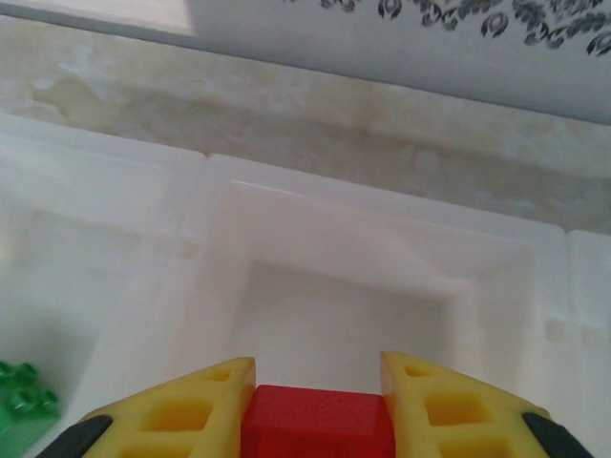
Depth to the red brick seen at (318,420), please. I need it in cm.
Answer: 7.2
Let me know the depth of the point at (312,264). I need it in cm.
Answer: 18.5
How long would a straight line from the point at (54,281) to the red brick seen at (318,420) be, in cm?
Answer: 17.3
